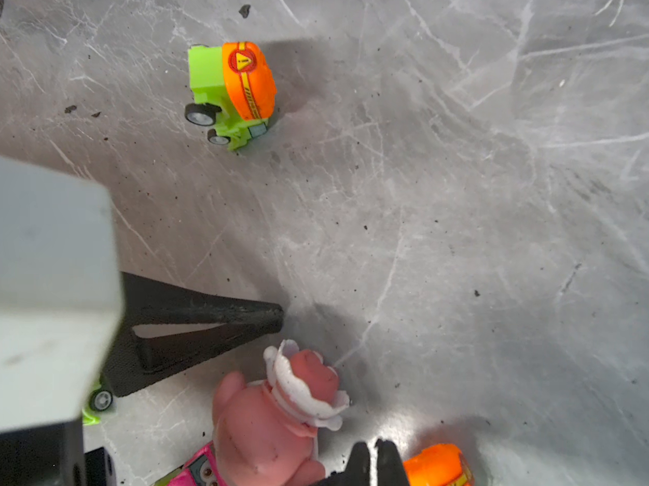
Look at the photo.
Q1. What depth does the camera see pixel (x=17, y=482) at, in inches? Reply in plain English.
A1. Roughly 3.8 inches from the viewpoint.

Q2. Need depth of pixel (x=418, y=331) from the camera. Use inches. Reply in plain English.
A2. Approximately 5.9 inches.

Q3. Taking depth into account, what's the distance between pixel (x=304, y=130) and pixel (x=418, y=331), in inches? Reply in plain English.
A3. Best guess: 4.4 inches.

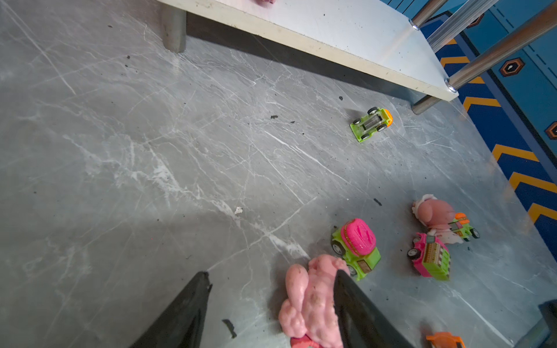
Q4. What depth does the camera see pixel (x=107, y=261) at, in inches? Reply in plain English.
A4. Roughly 5.0 inches from the viewpoint.

Q5. Need depth of pixel (x=84, y=259) from the camera. Use inches. Reply in plain English.
A5. Approximately 4.9 inches.

Q6. Taking depth into account, what's the distance between pixel (x=266, y=315) and pixel (x=50, y=336), in inches? Reply in plain English.
A6. Best guess: 5.1 inches.

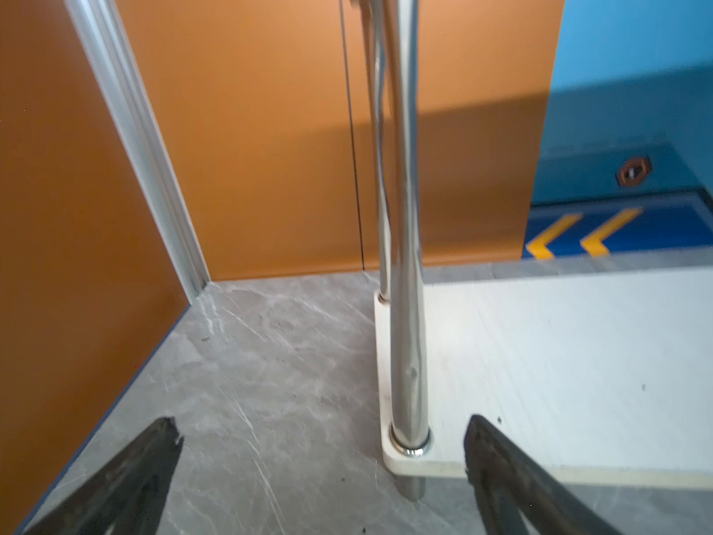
Q7. What depth does the camera see pixel (x=43, y=202) at, in inches? Reply in plain English.
A7. Roughly 11.9 inches from the viewpoint.

Q8. Need depth of pixel (x=99, y=228) from the camera. Use inches. Reply in plain English.
A8. Approximately 14.8 inches.

Q9. Taking depth into account, what's the distance between pixel (x=42, y=295) and pixel (x=99, y=228), in inches? Reply in plain English.
A9. Best guess: 4.5 inches.

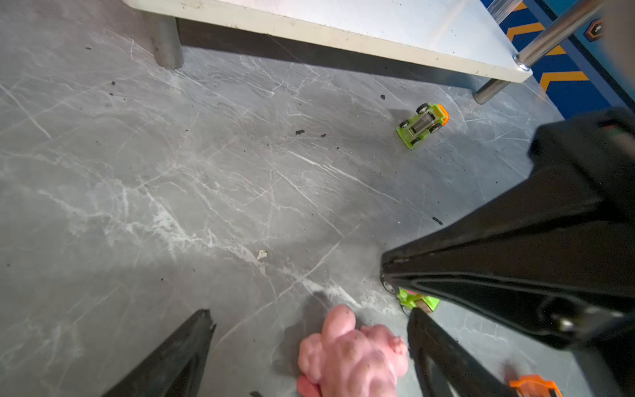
Q10. What depth does the camera see pixel (x=569, y=347) at, in inches? Reply in plain English.
A10. Roughly 3.7 inches from the viewpoint.

Q11. Need depth of pixel (x=114, y=26) from the camera. Use inches. Reply in plain English.
A11. Approximately 7.7 inches.

Q12. Taking depth into account, what's the distance between pixel (x=401, y=304) and pixel (x=350, y=241), in inches? Reply in plain English.
A12. Best guess: 2.5 inches.

